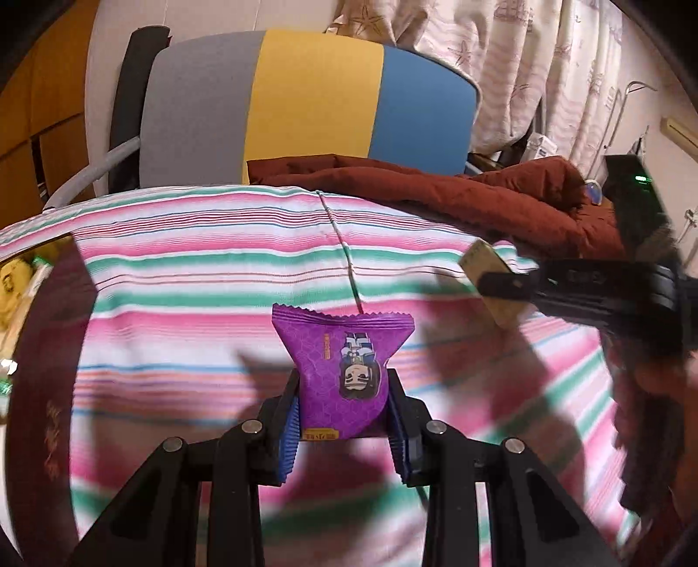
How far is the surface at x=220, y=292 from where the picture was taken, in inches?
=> I'd say 6.6 inches.
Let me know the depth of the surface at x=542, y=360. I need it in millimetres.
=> Somewhere near 188 millimetres.
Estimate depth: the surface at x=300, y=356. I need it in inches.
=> Estimated at 4.0 inches.
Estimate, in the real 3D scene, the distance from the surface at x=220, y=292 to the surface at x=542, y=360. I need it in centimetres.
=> Roughly 26.8 centimetres.
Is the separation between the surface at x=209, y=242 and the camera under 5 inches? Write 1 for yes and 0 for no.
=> 0
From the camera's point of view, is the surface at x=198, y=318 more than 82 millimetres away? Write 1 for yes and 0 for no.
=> 1
